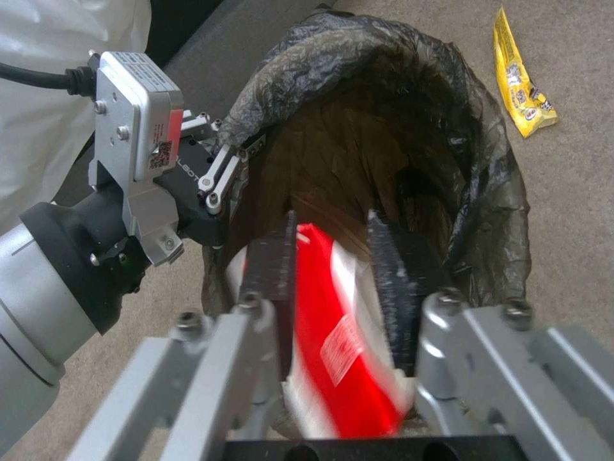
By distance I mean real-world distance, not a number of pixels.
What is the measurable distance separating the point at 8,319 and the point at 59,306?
0.068ft

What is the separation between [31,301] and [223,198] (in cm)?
11.5

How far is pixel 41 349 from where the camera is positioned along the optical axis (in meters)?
0.169

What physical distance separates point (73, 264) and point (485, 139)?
279 millimetres

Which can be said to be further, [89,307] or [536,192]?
[536,192]

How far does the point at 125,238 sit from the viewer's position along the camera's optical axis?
0.642 feet

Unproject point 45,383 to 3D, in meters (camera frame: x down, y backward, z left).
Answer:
(0.065, -0.175, 0.149)

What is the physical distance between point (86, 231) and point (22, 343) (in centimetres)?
5.3

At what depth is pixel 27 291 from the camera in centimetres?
16.5

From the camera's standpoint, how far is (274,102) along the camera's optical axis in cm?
23.1

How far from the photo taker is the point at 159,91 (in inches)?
6.66

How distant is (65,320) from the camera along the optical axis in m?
0.176

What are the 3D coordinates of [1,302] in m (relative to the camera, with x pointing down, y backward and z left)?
(0.027, -0.159, 0.159)

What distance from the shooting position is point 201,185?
21.4 cm

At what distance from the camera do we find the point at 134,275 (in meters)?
0.205

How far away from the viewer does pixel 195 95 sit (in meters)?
0.706

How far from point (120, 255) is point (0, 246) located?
5.7cm

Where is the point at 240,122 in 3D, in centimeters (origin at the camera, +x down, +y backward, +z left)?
(-6.2, -23.4, 5.0)

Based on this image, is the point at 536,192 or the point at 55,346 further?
the point at 536,192

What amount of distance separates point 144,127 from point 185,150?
5.4cm

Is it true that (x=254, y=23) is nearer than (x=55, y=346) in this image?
No
